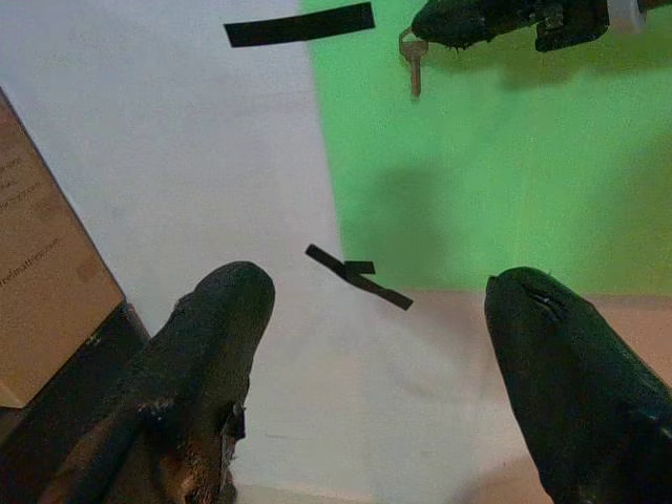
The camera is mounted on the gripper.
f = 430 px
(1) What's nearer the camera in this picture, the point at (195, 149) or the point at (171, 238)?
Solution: the point at (195, 149)
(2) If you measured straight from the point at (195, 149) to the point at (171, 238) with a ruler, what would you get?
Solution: 12 cm
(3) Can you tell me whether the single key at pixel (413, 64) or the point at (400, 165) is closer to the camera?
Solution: the single key at pixel (413, 64)
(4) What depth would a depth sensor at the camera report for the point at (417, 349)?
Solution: 50 cm
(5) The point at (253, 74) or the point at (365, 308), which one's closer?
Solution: the point at (253, 74)
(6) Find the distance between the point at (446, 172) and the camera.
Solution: 36 cm
